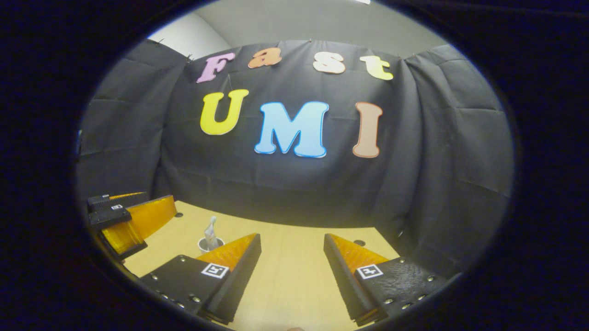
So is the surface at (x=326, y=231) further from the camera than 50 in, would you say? Nope.
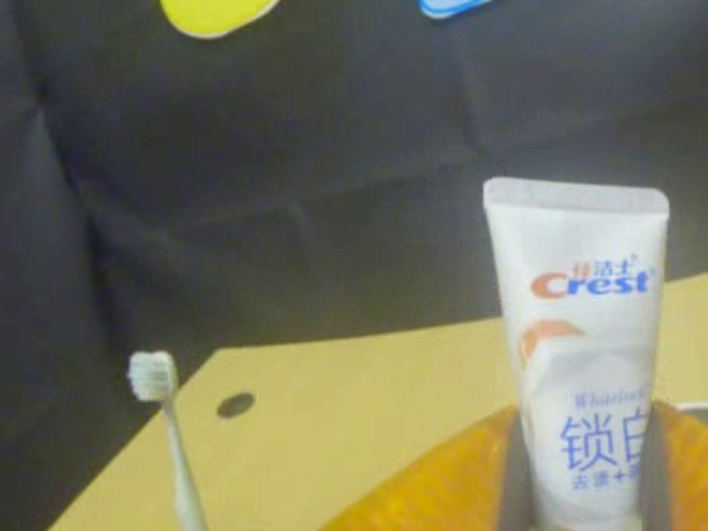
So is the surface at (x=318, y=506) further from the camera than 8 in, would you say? Yep.
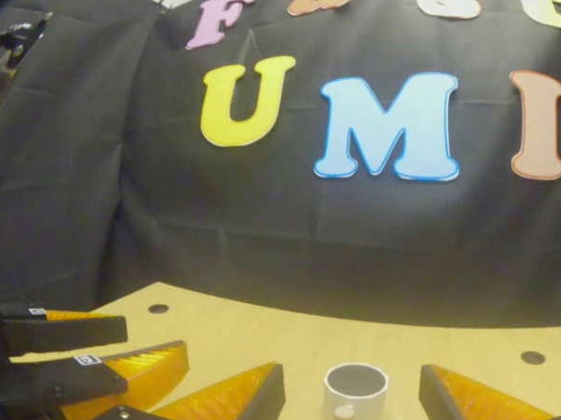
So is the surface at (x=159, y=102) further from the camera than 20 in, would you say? Yep.
